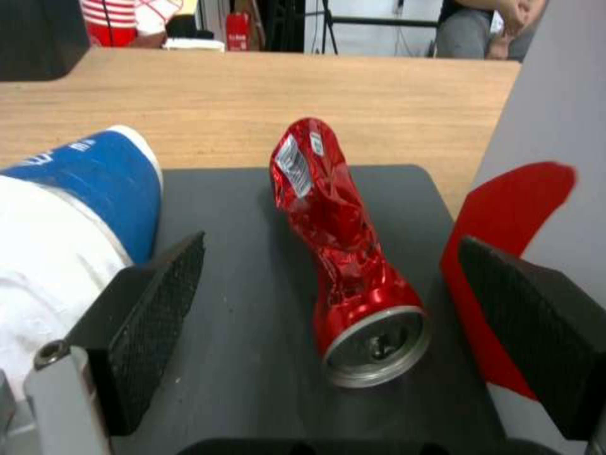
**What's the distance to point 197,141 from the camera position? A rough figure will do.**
31 centimeters

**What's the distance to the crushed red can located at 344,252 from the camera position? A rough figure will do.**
16 centimeters

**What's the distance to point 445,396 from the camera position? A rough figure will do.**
17 centimeters

